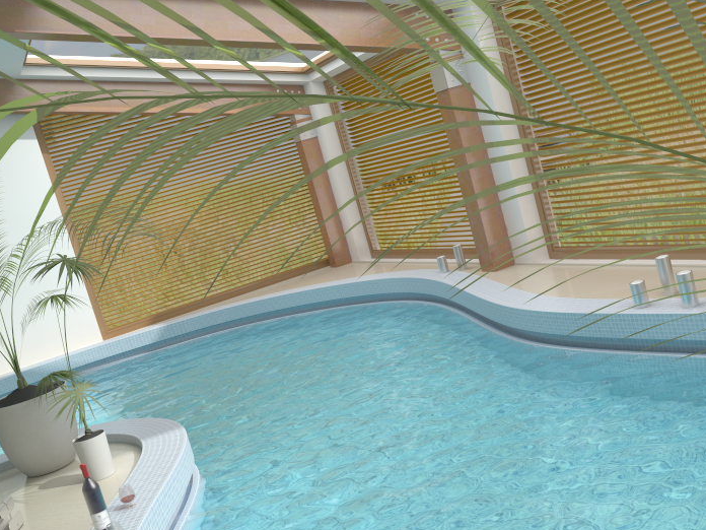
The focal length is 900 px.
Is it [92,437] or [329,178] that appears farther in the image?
[329,178]

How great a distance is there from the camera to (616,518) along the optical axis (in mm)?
4434

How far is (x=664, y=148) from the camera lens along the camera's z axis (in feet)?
1.83

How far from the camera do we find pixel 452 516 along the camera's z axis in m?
4.96

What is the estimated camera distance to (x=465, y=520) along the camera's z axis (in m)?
4.87

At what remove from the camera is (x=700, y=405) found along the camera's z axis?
18.3 ft

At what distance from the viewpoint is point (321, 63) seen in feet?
45.5

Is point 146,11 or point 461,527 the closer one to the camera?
point 461,527

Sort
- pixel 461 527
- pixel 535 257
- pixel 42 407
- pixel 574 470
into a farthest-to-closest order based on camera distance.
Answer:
1. pixel 535 257
2. pixel 42 407
3. pixel 574 470
4. pixel 461 527

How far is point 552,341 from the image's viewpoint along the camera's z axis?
7.90 metres

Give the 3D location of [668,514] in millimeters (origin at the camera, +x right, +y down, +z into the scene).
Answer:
(1527, 1204, 4329)

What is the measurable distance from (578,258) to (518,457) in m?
4.85

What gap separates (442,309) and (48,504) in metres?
5.52

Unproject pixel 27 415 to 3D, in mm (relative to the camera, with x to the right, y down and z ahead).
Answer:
(-2556, 1185, 6993)

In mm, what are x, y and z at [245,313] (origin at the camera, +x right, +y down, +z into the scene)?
(-1605, 725, 13447)

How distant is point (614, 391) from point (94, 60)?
32.0 feet

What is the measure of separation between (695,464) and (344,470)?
235 centimetres

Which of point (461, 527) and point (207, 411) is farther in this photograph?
point (207, 411)

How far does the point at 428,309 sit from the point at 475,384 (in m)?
3.61

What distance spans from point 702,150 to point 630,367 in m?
2.65

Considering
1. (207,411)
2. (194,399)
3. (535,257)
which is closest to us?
(207,411)

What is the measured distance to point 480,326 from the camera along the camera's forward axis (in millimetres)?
9269

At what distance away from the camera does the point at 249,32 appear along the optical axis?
9.46 meters
